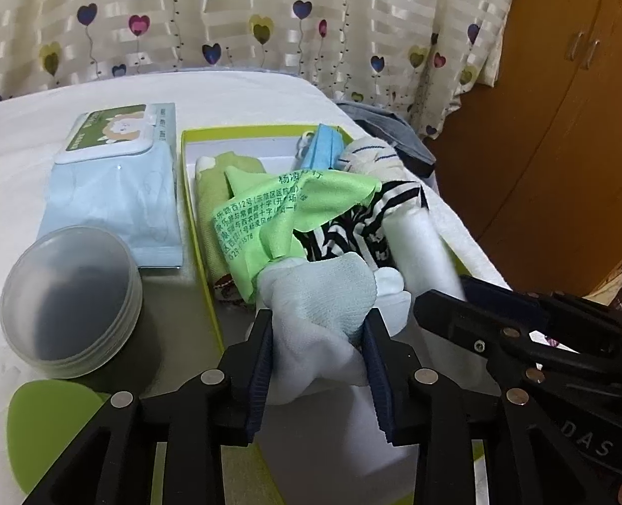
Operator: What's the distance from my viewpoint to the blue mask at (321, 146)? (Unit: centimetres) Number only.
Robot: 23.4
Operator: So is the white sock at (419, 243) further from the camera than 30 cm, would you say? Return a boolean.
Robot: False
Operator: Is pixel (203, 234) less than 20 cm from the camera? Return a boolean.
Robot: True
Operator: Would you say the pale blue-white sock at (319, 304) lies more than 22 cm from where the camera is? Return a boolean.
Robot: False
